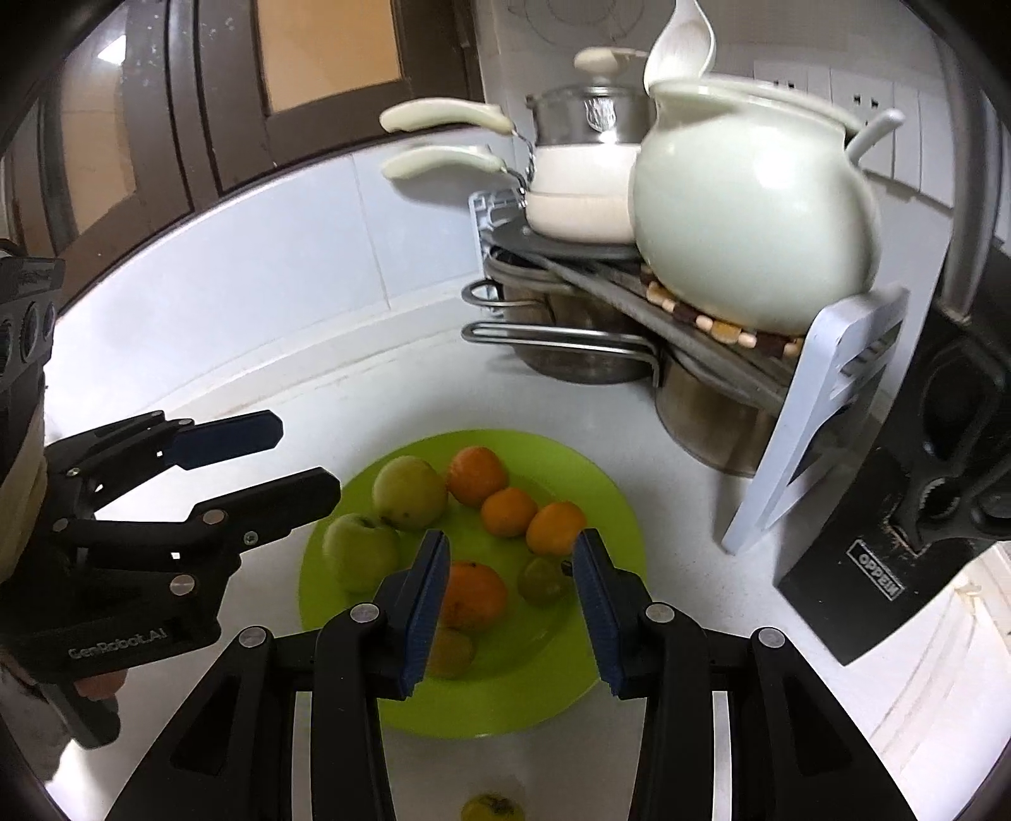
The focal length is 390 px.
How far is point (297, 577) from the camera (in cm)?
23.9
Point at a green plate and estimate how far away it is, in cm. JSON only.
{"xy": [535, 665], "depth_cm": 17.7}
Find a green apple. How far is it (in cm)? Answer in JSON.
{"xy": [359, 545], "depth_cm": 20.3}
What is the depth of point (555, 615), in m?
0.20
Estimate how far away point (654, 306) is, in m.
0.21
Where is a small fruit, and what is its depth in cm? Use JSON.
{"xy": [475, 474], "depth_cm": 24.8}
